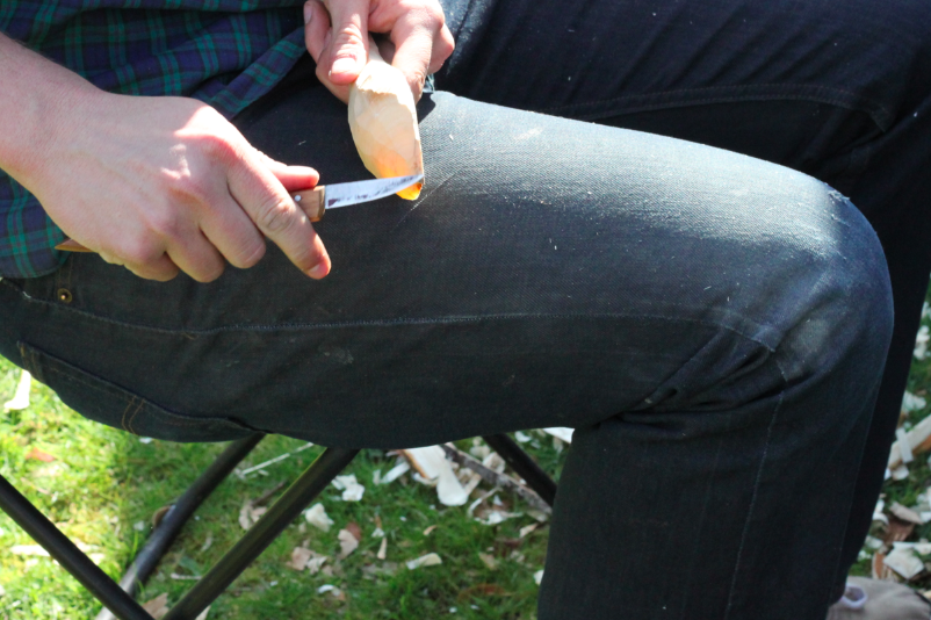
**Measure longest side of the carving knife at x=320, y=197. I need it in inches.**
7

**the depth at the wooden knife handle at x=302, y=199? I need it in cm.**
66

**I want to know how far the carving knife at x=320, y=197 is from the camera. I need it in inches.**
26

